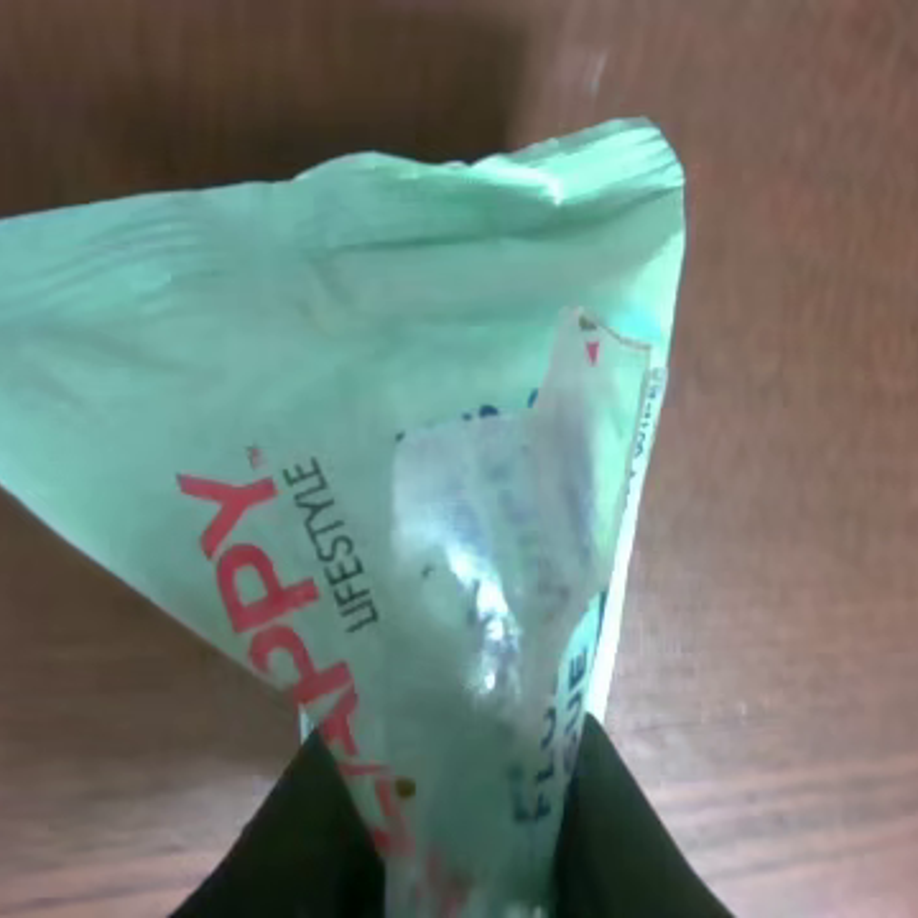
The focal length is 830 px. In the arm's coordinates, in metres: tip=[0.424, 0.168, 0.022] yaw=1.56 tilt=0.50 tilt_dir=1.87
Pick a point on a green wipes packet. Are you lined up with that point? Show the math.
Green wipes packet: at (299, 383)
Where the gripper would land: (355, 646)
Gap right in the picture: about -0.011 m
Gap up in the picture: about 0.043 m
Picture right, in the arm's axes = (cos(yaw), sin(yaw)) = (cos(1.56), sin(1.56)) = (0.011, 1.000)
Picture up, in the arm's axes = (-sin(yaw), cos(yaw)) = (-1.000, 0.011)
Move = gap right * picture right + gap up * picture up = -0.011 * (0.011, 1.000) + 0.043 * (-1.000, 0.011) = (-0.043, -0.011) m
New position = tip + move = (0.424, 0.168) + (-0.043, -0.011) = (0.381, 0.157) m
Length of the move = sqrt((-0.043)^2 + (-0.011)^2) = 0.044 m
Lined up (within 0.02 m)? 0.044 >= 0.02, so no
